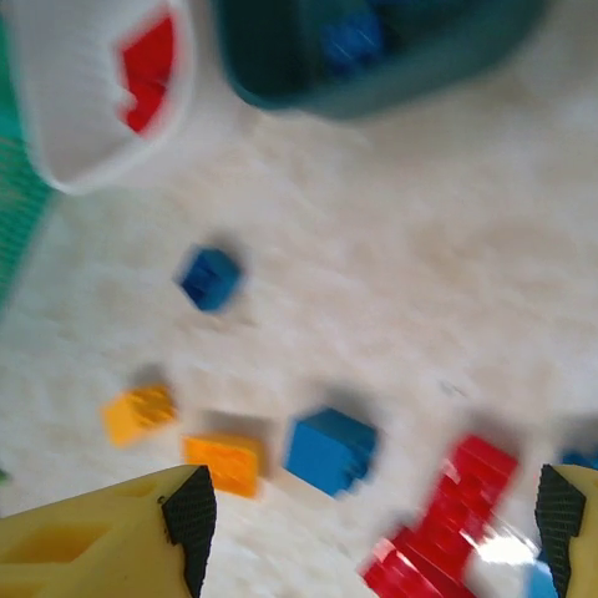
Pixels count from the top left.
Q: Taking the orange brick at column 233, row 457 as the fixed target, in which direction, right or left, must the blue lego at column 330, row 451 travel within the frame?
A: left
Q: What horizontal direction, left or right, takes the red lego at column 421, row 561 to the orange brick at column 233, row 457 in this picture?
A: left
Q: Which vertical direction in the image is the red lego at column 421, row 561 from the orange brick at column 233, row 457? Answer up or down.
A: down
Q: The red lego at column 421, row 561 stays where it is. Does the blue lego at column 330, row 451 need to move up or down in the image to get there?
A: down
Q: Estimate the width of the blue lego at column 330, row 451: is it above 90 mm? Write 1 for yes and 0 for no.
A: 0
